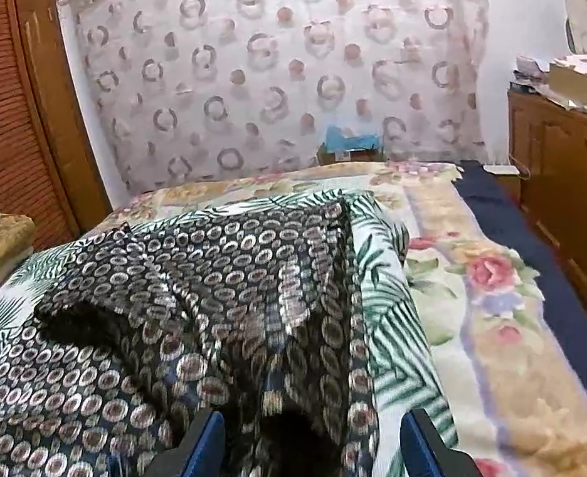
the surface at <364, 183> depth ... 1.32 meters
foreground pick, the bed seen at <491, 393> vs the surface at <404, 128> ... the bed seen at <491, 393>
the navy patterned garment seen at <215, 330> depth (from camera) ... 0.24 meters
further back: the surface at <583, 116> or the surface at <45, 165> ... the surface at <45, 165>
